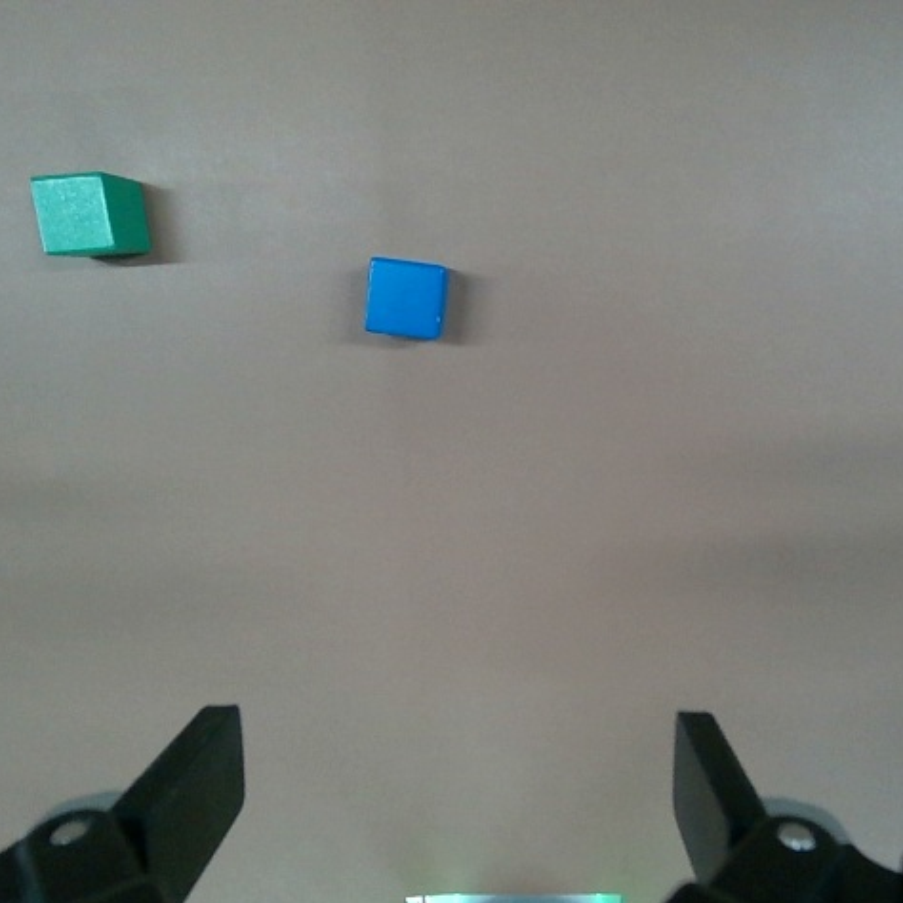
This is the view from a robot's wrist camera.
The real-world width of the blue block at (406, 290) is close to 0.051m.
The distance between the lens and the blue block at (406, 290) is 0.496m.
